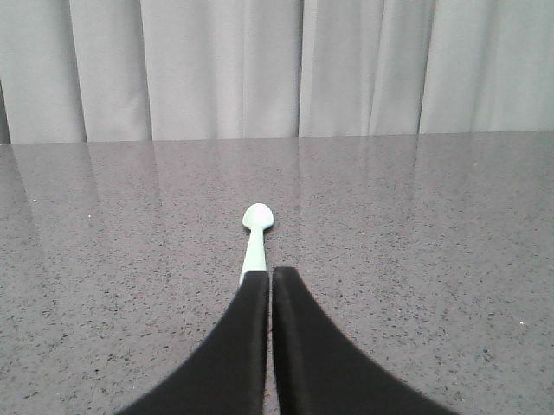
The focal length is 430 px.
Please tell me the depth of the point at (157,348) as seen from the camera.
[A] 41.3cm
[B] 28.4cm
=> B
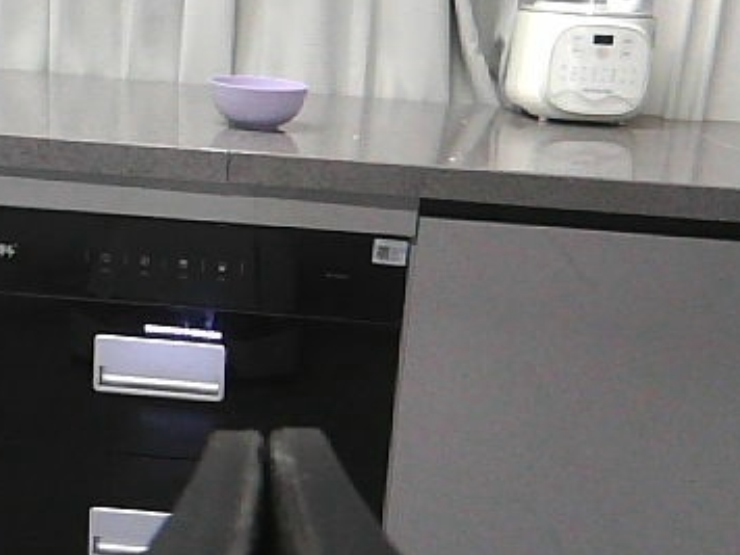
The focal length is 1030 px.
Please tell me the depth of the point at (163,152) as seen from the camera.
[A] 118.1cm
[B] 231.3cm
[C] 887.5cm
[D] 453.1cm
=> A
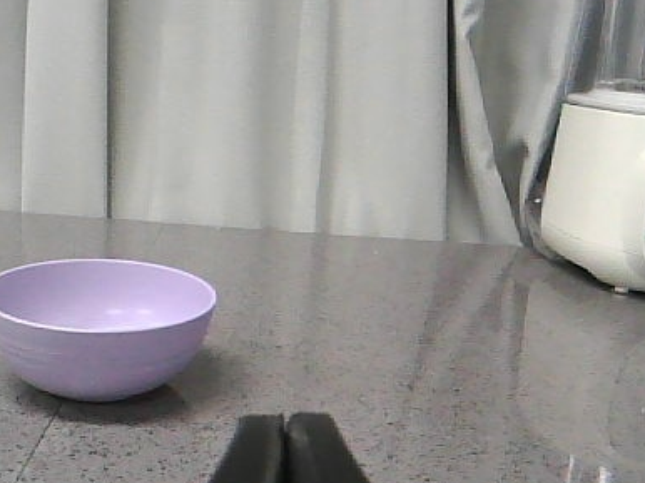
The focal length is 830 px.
Please tell me the depth of the point at (246,361) as seen from the camera.
[A] 55.4cm
[B] 87.2cm
=> A
